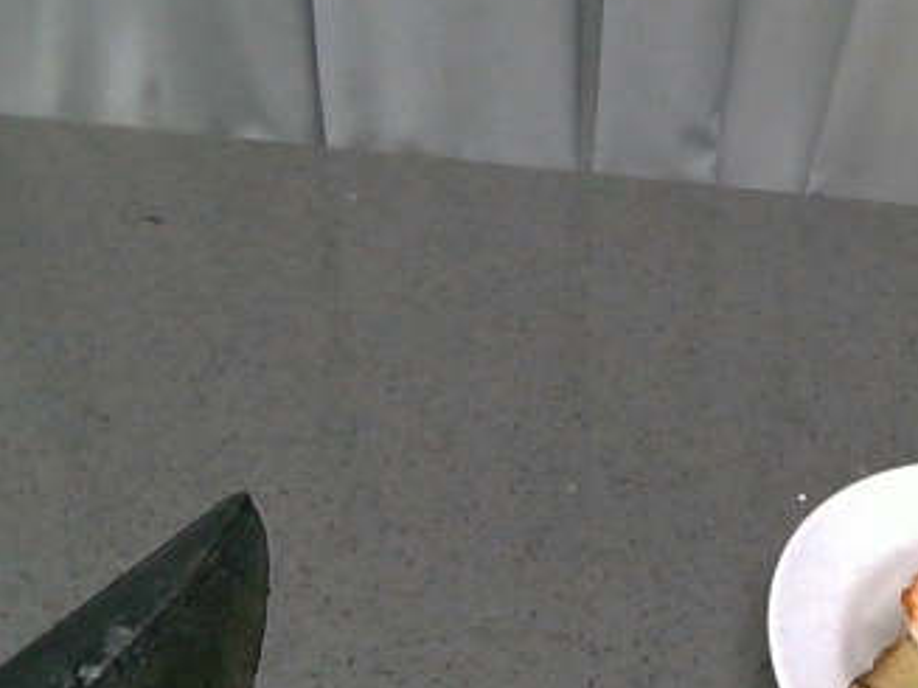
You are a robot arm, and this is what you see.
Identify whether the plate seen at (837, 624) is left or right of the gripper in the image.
Right, that's it.
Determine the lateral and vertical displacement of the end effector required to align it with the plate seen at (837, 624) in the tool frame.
Move 6.8 centimeters right and 23.1 centimeters down.
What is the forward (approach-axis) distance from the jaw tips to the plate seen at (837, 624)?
I'd say 22.2 centimeters.
